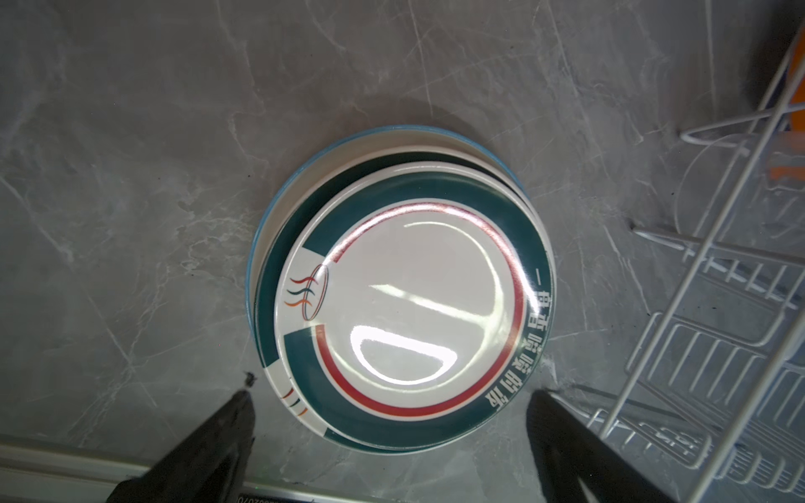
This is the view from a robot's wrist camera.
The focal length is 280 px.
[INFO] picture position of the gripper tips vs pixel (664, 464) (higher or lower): higher
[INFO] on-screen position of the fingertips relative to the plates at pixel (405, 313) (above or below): below
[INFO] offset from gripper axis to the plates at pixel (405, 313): right by 0.4 inches; down by 1.6 inches
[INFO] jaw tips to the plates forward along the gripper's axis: 3.8 inches
